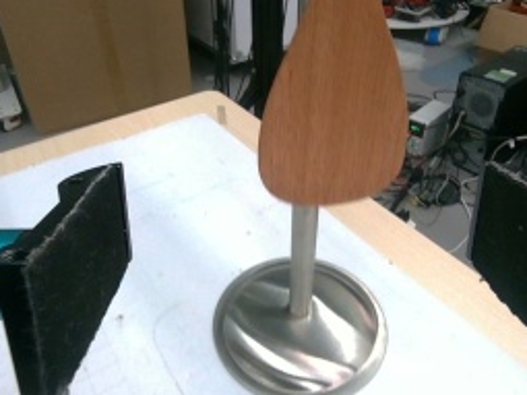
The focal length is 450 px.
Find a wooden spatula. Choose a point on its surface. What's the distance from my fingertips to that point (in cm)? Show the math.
Where the fingertips would meet: pixel (287, 197), depth ~ 11.2 cm
Wooden spatula: pixel (333, 137), depth ~ 22.0 cm
Ahead = object depth - fingertip depth = 22.0 - 11.2 = 10.8 cm
Right of the fingertips ~ 3.1 cm
Down from the fingertips ~ -2.3 cm
Distance = sqrt(ahead**2 + right**2 + down**2) = sqrt(10.8**2 + 3.1**2 + (-2.3)**2) = 11.5 cm
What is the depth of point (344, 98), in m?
0.21
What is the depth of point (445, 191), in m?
1.52
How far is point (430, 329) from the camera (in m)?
0.38
